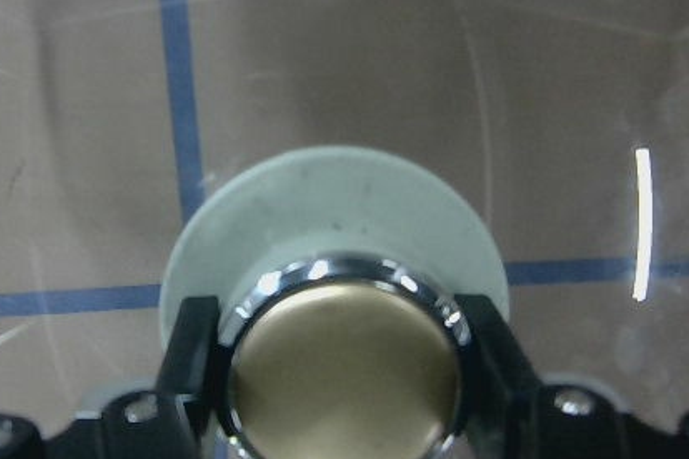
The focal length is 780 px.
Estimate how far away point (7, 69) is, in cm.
28.8
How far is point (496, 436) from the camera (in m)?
0.127
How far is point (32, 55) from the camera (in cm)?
28.6
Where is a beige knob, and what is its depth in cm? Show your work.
Position in the image: (343, 370)
Edge pixels: (230, 385), (458, 385)
Span in pixels = 458 - 230 = 228 px
Actual span ≈ 3.7 cm
Distance = focal length * actual span / span in pixels = 780 * 3.7 / 228 = 12.7 cm
